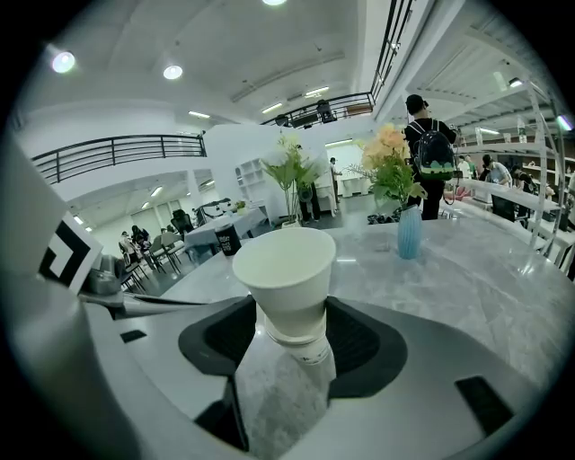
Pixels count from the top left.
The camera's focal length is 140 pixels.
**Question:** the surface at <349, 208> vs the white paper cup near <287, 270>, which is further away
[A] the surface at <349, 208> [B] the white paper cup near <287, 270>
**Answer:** [A] the surface at <349, 208>

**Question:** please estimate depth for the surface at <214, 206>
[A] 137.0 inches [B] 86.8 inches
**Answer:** [A] 137.0 inches

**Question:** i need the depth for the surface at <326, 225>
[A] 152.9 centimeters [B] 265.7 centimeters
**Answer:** [B] 265.7 centimeters

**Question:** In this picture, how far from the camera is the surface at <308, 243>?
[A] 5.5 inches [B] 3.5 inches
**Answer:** [B] 3.5 inches

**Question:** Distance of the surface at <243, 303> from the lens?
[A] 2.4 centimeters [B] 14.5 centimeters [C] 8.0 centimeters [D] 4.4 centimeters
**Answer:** [C] 8.0 centimeters

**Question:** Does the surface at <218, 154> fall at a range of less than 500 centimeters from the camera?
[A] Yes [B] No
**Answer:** [A] Yes

